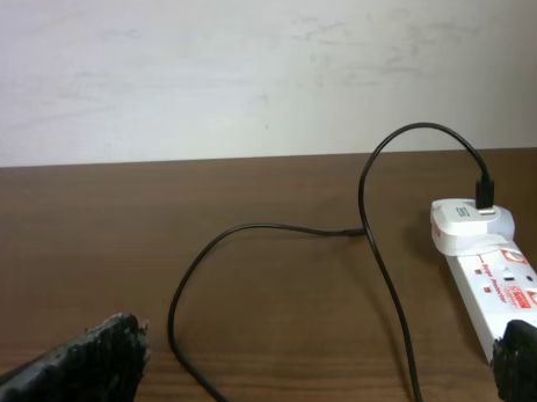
In this image, the socket seen at (501,285) sits on the gripper's right.
The remaining forward travel before the fingers are even with the socket seen at (501,285) is 18 cm.
